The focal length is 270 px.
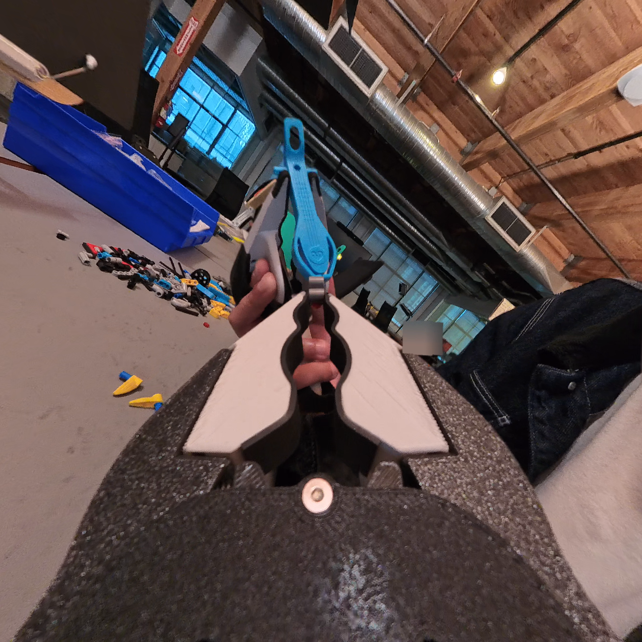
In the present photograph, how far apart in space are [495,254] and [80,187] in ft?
19.338

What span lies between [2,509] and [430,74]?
4.609m

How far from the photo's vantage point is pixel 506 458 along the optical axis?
0.062m

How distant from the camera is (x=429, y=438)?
6.6cm

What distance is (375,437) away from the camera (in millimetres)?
67

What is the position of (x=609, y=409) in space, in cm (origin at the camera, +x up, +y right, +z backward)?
(-7.9, 25.9, -24.2)

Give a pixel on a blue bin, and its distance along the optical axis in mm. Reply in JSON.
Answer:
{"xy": [104, 170], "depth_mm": 436}

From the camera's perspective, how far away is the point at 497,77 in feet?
8.456

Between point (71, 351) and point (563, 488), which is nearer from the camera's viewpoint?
point (71, 351)

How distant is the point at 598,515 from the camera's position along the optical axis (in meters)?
0.200

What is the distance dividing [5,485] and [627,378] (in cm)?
44.0

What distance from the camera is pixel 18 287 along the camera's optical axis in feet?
0.711

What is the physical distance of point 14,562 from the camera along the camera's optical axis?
0.348ft

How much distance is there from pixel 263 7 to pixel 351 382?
14.538 feet

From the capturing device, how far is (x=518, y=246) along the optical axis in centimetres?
355.2

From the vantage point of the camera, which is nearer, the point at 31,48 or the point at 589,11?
the point at 31,48

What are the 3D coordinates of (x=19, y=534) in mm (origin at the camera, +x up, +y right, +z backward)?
(-89, -126, -113)

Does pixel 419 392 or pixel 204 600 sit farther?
pixel 419 392

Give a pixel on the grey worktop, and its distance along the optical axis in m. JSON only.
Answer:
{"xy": [52, 347], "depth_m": 0.192}
